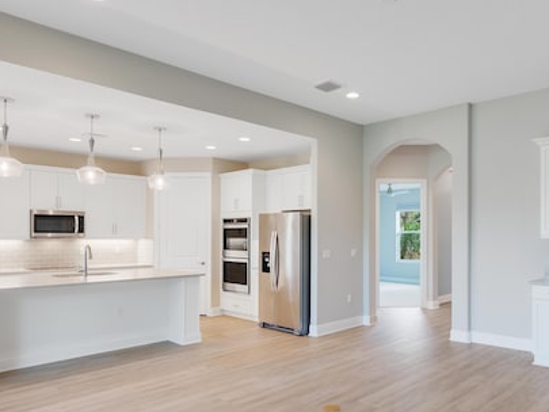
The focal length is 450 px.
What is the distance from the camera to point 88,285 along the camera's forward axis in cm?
508

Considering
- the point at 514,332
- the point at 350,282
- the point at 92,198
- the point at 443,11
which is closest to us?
the point at 443,11

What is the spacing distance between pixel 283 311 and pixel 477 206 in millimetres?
3021

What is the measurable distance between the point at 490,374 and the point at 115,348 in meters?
4.20

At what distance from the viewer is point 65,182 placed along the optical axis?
25.3 ft

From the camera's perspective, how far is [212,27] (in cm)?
378

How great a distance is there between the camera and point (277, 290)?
6573 mm

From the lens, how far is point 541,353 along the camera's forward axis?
442 centimetres

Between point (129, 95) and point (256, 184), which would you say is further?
point (256, 184)

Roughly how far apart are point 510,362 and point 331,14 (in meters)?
3.95

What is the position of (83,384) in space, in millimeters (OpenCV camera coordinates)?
(-1755, 1659, 4304)

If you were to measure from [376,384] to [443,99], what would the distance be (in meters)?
3.52

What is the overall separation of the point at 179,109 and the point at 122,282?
208 cm

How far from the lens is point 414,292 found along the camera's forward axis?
1044 centimetres

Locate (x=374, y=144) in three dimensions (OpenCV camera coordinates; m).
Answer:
(1.54, -0.93, 6.77)

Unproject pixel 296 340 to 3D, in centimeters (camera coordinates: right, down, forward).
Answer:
(30, 178, 588)

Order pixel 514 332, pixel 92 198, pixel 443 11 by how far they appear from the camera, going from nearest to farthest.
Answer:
pixel 443 11, pixel 514 332, pixel 92 198

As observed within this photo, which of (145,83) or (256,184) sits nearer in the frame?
(145,83)

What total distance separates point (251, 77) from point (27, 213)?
14.8ft

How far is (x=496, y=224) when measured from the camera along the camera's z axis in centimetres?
535

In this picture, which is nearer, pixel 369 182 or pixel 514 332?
pixel 514 332

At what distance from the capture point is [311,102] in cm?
585

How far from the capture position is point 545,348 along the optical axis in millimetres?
4377
